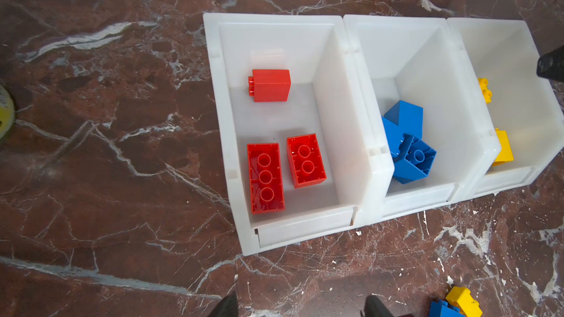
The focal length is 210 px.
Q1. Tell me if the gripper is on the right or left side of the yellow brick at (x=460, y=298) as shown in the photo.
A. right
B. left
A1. B

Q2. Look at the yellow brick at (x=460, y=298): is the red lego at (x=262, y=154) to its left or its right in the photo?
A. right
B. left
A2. B

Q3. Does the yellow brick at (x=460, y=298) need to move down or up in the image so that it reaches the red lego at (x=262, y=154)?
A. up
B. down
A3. A

